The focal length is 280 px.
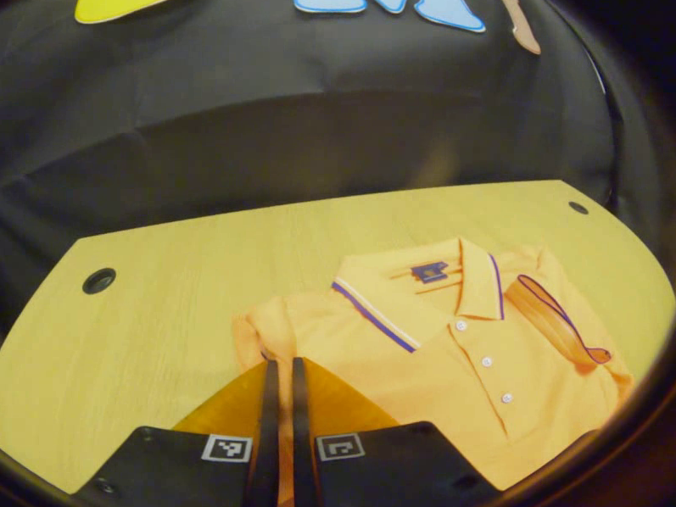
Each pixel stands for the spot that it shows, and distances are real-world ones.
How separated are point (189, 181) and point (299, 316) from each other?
32.2 centimetres

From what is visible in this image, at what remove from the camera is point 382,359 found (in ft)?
0.579

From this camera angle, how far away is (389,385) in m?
0.158

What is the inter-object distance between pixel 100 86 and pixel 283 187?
0.387 m

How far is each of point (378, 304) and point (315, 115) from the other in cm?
31.4

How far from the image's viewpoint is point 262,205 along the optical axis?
424mm

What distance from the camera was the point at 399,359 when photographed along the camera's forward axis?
0.579 feet

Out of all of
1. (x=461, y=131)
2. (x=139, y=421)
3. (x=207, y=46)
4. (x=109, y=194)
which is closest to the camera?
(x=139, y=421)

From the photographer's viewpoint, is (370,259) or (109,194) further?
(109,194)

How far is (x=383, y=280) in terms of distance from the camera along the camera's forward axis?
232 millimetres

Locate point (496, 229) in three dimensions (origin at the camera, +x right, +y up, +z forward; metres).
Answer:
(0.229, 0.035, 0.338)

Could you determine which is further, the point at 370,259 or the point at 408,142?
the point at 408,142

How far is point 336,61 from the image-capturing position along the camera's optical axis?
0.997ft

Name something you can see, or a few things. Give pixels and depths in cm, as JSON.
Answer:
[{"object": "tabletop", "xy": [140, 328], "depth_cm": 19.7}, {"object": "shirt", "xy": [445, 354], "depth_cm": 17.6}]

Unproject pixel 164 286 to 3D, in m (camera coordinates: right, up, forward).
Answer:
(-0.185, -0.044, 0.248)

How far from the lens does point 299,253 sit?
0.301 metres

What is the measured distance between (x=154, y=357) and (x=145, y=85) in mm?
421

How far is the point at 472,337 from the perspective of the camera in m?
0.185
